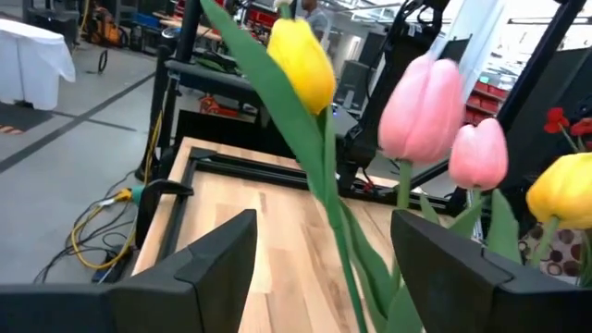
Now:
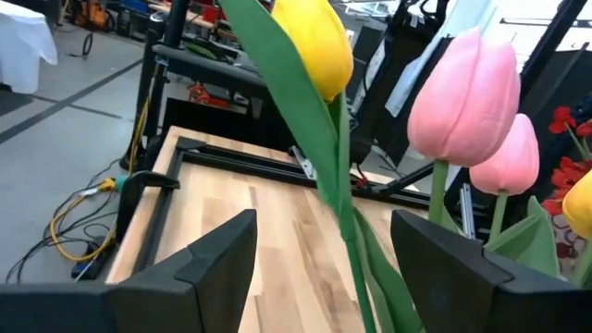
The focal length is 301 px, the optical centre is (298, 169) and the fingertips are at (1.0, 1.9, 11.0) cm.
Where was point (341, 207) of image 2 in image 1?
[328, 202]
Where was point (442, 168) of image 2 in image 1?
[408, 167]
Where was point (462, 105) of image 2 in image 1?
[416, 116]
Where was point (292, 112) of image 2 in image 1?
[285, 125]
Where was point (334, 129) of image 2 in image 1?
[321, 138]
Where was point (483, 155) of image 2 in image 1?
[432, 156]
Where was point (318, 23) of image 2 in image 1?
[303, 53]
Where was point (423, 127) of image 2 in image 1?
[387, 133]
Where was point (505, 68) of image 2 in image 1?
[449, 86]
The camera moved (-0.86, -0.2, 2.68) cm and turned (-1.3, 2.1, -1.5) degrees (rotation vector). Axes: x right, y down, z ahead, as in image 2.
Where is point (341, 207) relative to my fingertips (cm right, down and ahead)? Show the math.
Match in image 1: (328, 202)
Lens distortion: small
Corrected for the turn = (328, 202) rotated by (1.3, -2.1, 1.5) degrees = (316, 196)
Shift in x = 316 - 341 = -25 px
Pixels from centre = 316 - 298 = 18 px
Depth = (focal length * move right - pixels from centre * move ahead) / shift = (301 * (-0.86) - 18 * 2.68) / (-25) = (-258.86 - 48.24) / (-25) = -307.1 / (-25) = 12.3 cm
Right of the camera = (x - centre x) * depth / focal length = (341 - 298) * 12.3 / 301 = 1.8 cm
Down from the camera = (y - centre y) * depth / focal length = (207 - 169) * 12.3 / 301 = 1.6 cm
From the fingertips = (right, down, depth) - fingertips = (1.8, 1.6, 12.3) - (1.0, 1.9, 11.0) = (0.8, -0.3, 1.3) cm
Would the fingertips close on that exact spot? maybe
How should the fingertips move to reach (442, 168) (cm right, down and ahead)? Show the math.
Match in image 1: (408, 167)
Lens distortion: small
Corrected for the turn = (408, 167) rotated by (1.3, -2.1, 1.5) degrees = (396, 163)
Shift in x = 396 - 442 = -46 px
Pixels from centre = 396 - 298 = 98 px
Depth = (focal length * move right - pixels from centre * move ahead) / shift = (301 * (-0.86) - 98 * 2.68) / (-46) = (-258.86 - 262.64) / (-46) = -521.5 / (-46) = 11.3 cm
Right of the camera = (x - centre x) * depth / focal length = (442 - 298) * 11.3 / 301 = 5.4 cm
Down from the camera = (y - centre y) * depth / focal length = (168 - 169) * 11.3 / 301 = 0.0 cm
From the fingertips = (right, down, depth) - fingertips = (5.4, 0.0, 11.3) - (1.0, 1.9, 11.0) = (4.4, -1.9, 0.3) cm
Would the fingertips close on that exact spot? maybe
